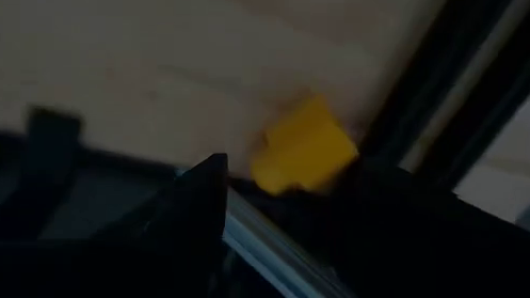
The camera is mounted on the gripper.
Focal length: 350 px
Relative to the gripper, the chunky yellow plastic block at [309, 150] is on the right.
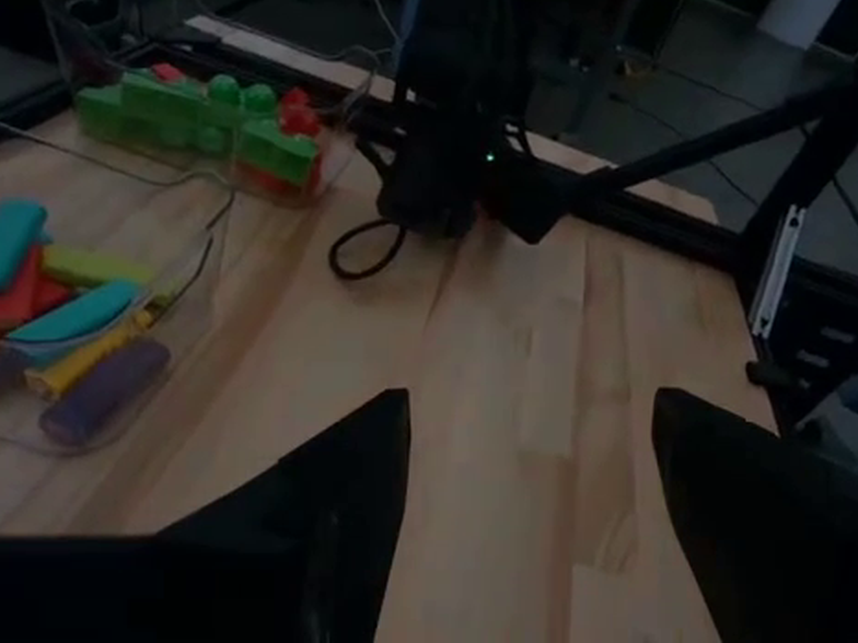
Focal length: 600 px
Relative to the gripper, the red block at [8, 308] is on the left.
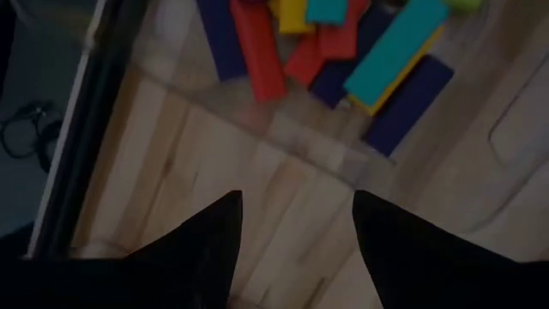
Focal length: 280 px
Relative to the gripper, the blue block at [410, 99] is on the right.
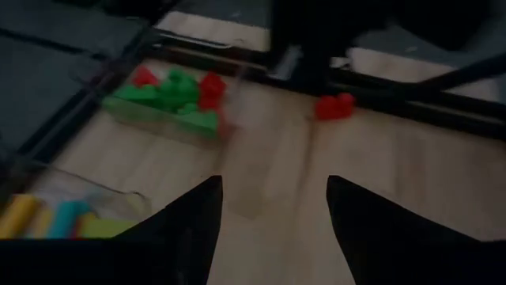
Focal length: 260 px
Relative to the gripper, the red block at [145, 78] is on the left.
